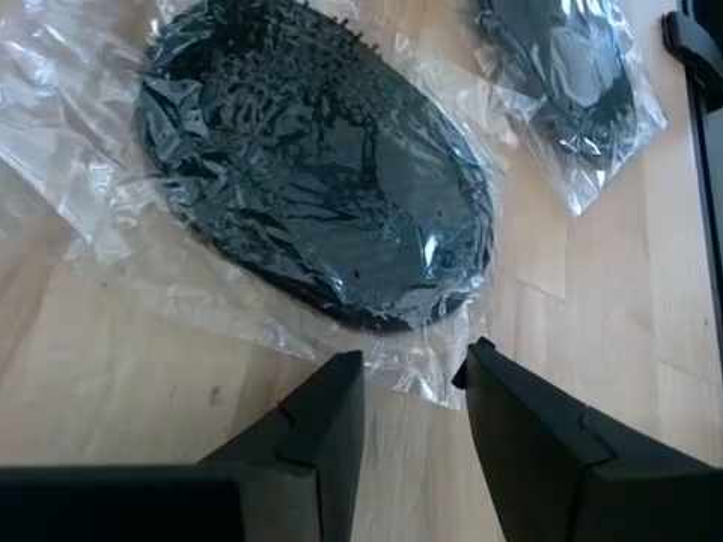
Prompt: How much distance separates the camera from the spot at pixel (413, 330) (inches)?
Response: 4.3 inches

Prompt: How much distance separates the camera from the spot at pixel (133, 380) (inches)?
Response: 3.2 inches

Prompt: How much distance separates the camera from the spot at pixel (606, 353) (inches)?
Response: 5.5 inches

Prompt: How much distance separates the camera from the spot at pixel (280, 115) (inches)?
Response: 4.3 inches

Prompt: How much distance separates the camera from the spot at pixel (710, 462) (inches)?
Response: 5.9 inches

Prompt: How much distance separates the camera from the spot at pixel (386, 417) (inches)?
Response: 3.9 inches

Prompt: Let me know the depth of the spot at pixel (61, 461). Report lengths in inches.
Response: 2.9 inches

